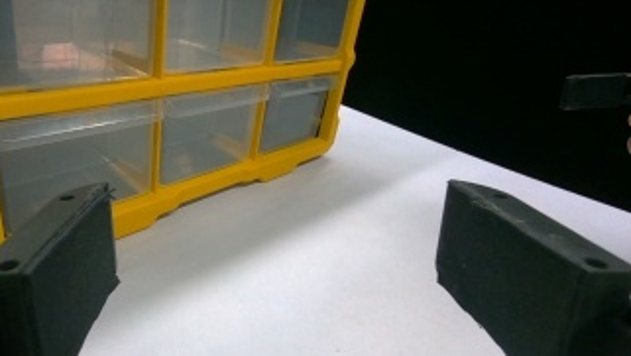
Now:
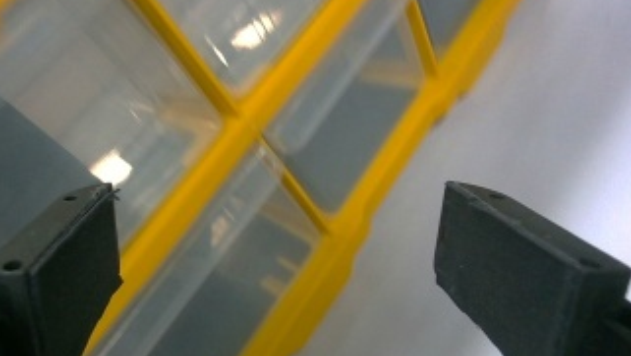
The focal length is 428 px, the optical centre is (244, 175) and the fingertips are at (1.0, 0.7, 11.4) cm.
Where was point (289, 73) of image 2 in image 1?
[194, 82]
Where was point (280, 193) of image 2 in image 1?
[148, 131]
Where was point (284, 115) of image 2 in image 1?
[180, 95]
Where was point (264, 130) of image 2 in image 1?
[166, 95]
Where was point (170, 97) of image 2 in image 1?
[120, 53]
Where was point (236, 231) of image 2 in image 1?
[119, 126]
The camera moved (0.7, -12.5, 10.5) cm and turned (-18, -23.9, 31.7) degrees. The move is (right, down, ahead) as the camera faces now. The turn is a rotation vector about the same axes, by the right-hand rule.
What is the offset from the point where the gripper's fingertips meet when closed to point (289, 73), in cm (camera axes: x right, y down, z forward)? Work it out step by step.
Same point in image 1: (194, 82)
Lens distortion: small
Without the rotation = (194, 82) rotated by (18, 23.9, -31.7) degrees = (284, -76)
Parallax in y = -76 - 73 = -149 px
Pixels from centre = -76 - 175 = -251 px
Depth = (focal length · move down - pixels from centre · move ahead) / parallax = (428 · (-12.5) - (-251) · 10.5) / (-149) = (-5350 - (-2635.5)) / (-149) = -2714.5 / (-149) = 18.2 cm
Right of the camera = (x - centre x) · depth / focal length = (289 - 244) · 18.2 / 428 = 1.9 cm
Down from the camera = (y - centre y) · depth / focal length = (73 - 175) · 18.2 / 428 = -4.3 cm
From the fingertips = (right, down, depth) - fingertips = (1.9, -4.3, 18.2) - (1.0, 0.7, 11.4) = (0.9, -5.0, 6.8) cm
If I closed now, would that point be between the fingertips? no
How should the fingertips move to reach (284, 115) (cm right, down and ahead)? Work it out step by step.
Same point in image 1: (180, 95)
Lens distortion: small
Without the rotation = (180, 95) rotated by (18, 23.9, -31.7) degrees = (279, -52)
Parallax in y = -52 - 115 = -167 px
Pixels from centre = -52 - 175 = -227 px
Depth = (focal length · move down - pixels from centre · move ahead) / parallax = (428 · (-12.5) - (-227) · 10.5) / (-167) = (-5350 - (-2383.5)) / (-167) = -2966.5 / (-167) = 17.8 cm
Right of the camera = (x - centre x) · depth / focal length = (284 - 244) · 17.8 / 428 = 1.7 cm
Down from the camera = (y - centre y) · depth / focal length = (115 - 175) · 17.8 / 428 = -2.5 cm
From the fingertips = (right, down, depth) - fingertips = (1.7, -2.5, 17.8) - (1.0, 0.7, 11.4) = (0.7, -3.2, 6.4) cm
If I closed now, would that point be between the fingertips? no
